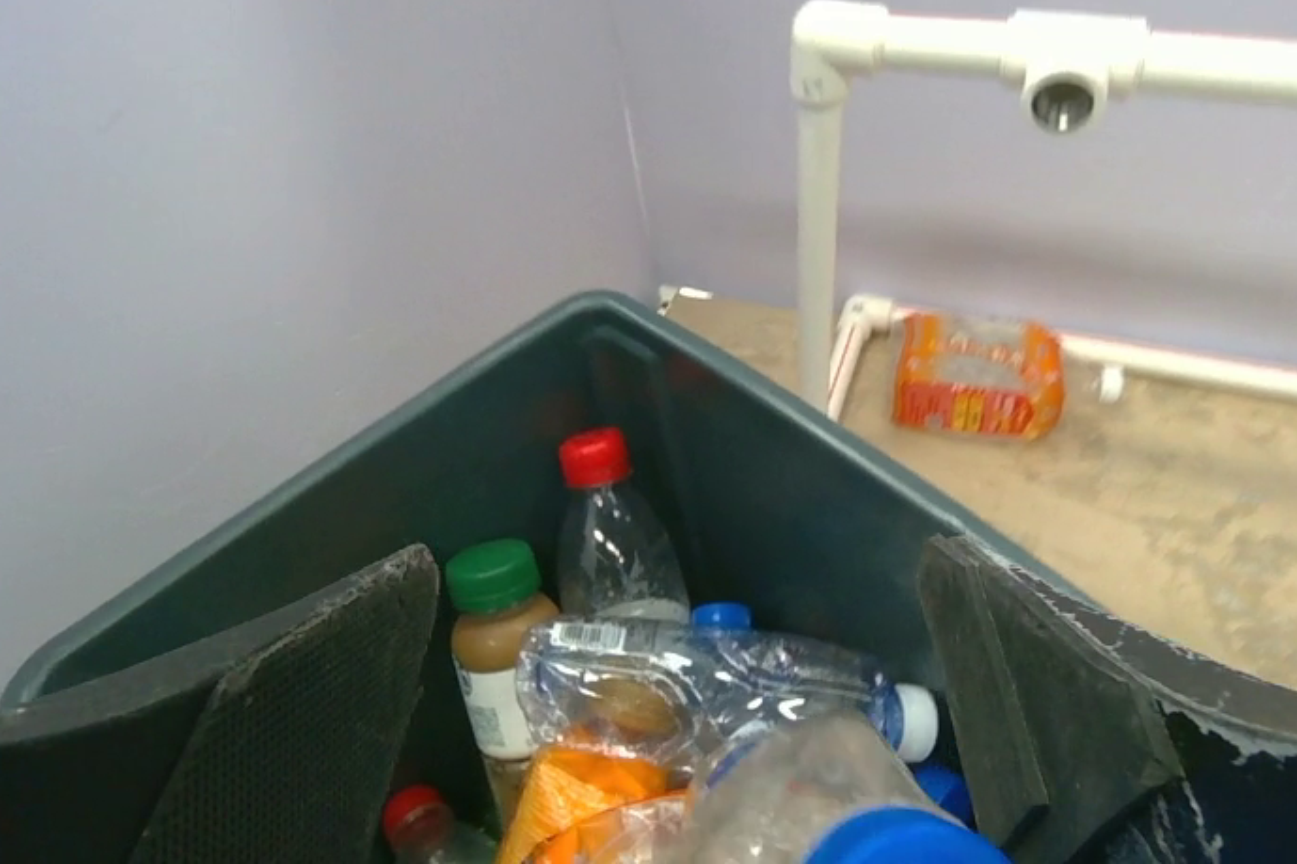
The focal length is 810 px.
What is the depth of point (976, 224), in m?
0.724
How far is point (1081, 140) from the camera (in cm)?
63.9
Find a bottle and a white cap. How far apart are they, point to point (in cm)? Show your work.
Bottle: pixel (616, 552), depth ≈ 39.0 cm
White cap: pixel (921, 718), depth ≈ 34.8 cm
Gap in the image plane ≈ 15.1 cm
Depth gap = 39.0 - 34.8 = 4.2 cm
Distance = sqrt(gap in the image plane^2 + depth gap^2) = sqrt(15.1^2 + 4.2^2) = 15.7 cm
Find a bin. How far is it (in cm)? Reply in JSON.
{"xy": [799, 516], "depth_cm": 34.5}
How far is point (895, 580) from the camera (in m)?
0.315
